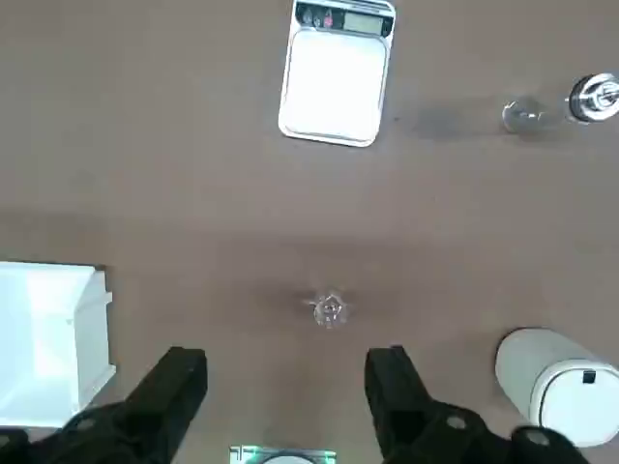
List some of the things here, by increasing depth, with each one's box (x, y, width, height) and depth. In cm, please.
- clear glass bottle: [502, 72, 117, 62], 41.7 cm
- white cylindrical container: [495, 329, 124, 119], 51.9 cm
- white digital scale: [279, 0, 117, 147], 53.3 cm
- clear glass bottle: [306, 290, 43, 39], 64.2 cm
- white plastic bin: [0, 262, 115, 165], 64.8 cm

